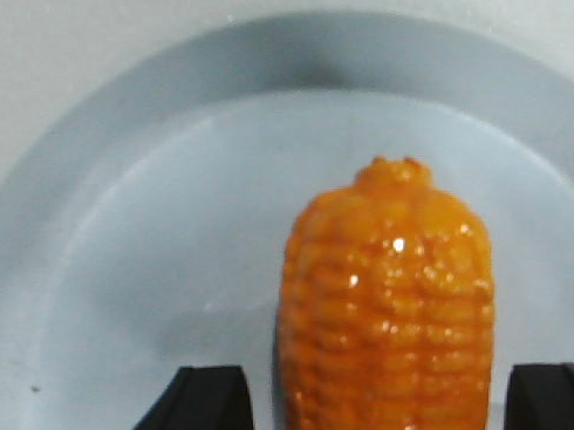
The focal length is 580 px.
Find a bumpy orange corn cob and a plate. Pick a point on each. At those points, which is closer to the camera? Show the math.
Bumpy orange corn cob: pixel (387, 292), depth: about 10.3 cm
Plate: pixel (142, 222), depth: about 14.0 cm
Depths: 10.3 < 14.0
Answer: bumpy orange corn cob
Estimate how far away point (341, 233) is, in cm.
10.6
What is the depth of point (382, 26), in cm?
14.1
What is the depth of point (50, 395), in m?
0.141
